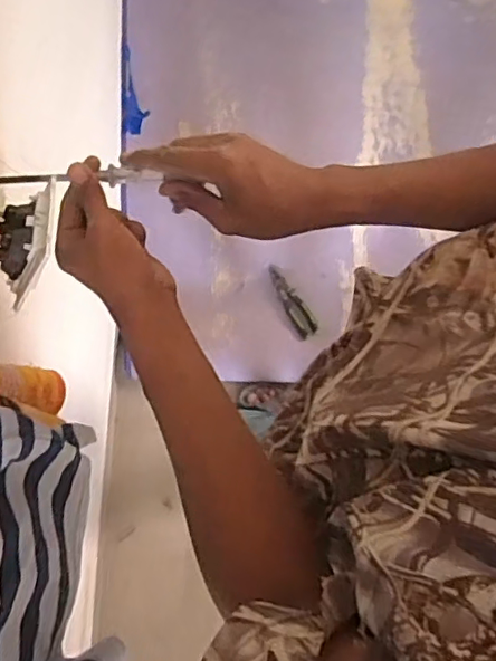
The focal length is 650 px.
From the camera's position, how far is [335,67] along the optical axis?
1440 mm

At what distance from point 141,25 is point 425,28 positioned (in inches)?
23.80

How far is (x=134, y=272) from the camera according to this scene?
46.9 centimetres

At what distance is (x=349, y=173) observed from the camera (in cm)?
50.4

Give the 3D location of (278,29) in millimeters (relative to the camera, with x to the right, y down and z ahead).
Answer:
(60, -663, 1394)

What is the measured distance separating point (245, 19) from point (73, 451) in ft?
3.714

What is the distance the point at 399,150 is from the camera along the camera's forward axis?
151.7cm

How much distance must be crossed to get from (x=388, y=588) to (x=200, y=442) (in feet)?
0.651

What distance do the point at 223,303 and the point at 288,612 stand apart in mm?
1166

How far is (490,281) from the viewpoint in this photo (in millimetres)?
458

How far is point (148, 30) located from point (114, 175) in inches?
39.20

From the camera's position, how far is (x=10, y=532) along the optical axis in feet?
1.450

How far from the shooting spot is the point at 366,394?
47.0 centimetres

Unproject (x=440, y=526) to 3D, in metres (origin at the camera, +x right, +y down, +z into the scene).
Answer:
(0.081, 0.083, 0.289)

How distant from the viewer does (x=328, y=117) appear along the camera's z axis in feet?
4.933

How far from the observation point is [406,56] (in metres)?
1.421

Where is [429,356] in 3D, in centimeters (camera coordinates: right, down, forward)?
(11.9, 1.6, 44.7)

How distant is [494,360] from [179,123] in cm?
120.2
